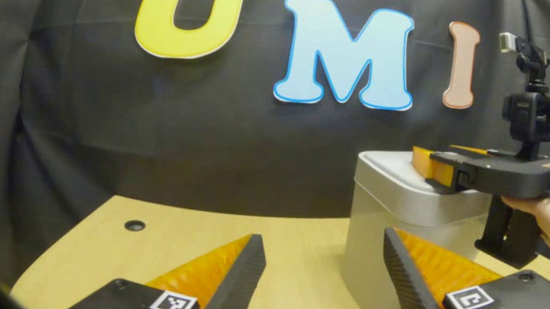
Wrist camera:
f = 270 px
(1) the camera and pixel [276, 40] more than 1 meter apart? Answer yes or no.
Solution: no
